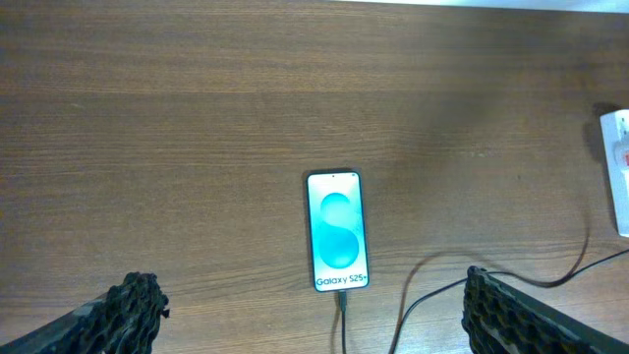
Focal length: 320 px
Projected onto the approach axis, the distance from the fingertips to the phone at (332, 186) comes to 32.2 cm.
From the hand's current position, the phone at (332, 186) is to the right.
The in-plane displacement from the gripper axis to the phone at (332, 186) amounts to 2.4 cm to the right and 13.4 cm down.
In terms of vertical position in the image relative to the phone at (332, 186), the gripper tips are further down.
